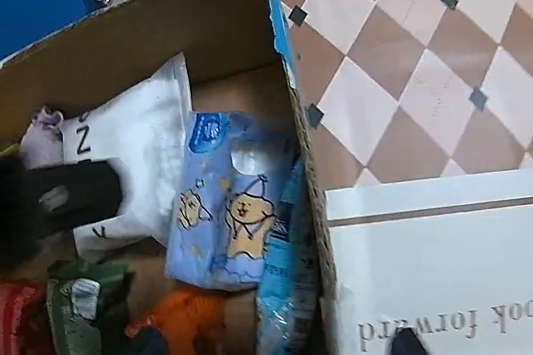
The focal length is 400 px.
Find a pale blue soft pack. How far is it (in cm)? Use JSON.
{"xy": [237, 169], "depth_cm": 22.3}
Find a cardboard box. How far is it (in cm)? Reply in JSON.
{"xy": [215, 18], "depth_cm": 20.5}
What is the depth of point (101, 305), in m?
0.26
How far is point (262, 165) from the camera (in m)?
0.23
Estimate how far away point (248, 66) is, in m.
0.26
